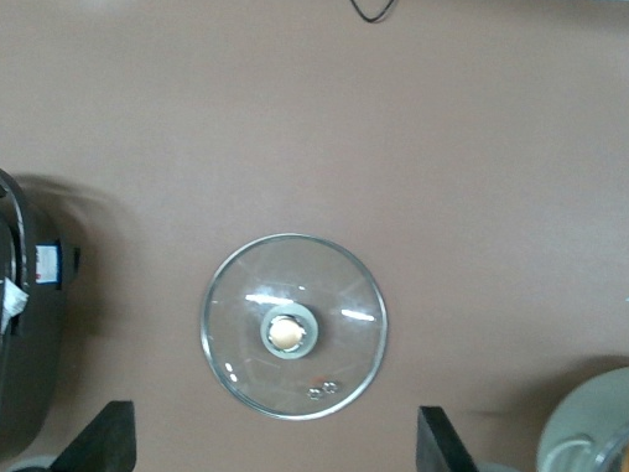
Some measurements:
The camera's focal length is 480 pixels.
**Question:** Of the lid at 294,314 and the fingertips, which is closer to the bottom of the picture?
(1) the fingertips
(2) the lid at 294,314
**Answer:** 1

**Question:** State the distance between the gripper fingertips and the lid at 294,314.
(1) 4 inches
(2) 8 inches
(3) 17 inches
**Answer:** 3

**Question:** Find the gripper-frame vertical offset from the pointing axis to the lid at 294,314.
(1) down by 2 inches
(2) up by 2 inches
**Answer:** 1

